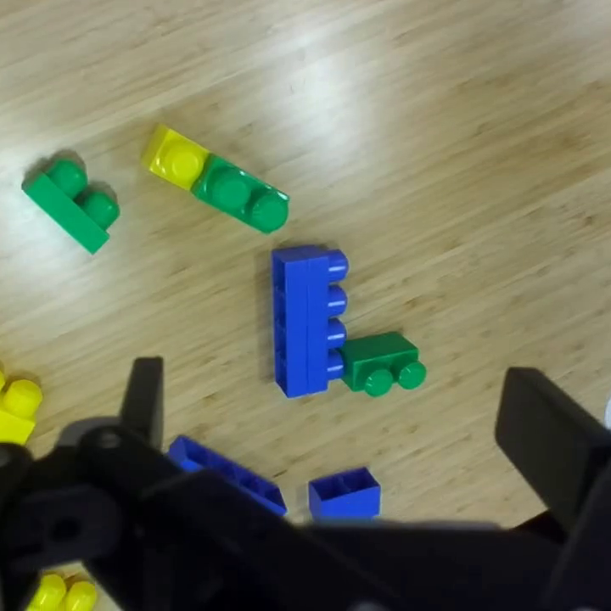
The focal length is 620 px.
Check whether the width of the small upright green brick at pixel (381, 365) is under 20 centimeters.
Yes.

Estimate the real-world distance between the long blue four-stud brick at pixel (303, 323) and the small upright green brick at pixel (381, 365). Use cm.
Approx. 8.0 centimeters.

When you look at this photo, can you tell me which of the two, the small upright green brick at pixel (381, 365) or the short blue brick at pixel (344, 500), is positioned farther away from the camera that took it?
The short blue brick.

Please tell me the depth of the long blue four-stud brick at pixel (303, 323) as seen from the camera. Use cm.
Approx. 51.0 centimeters.

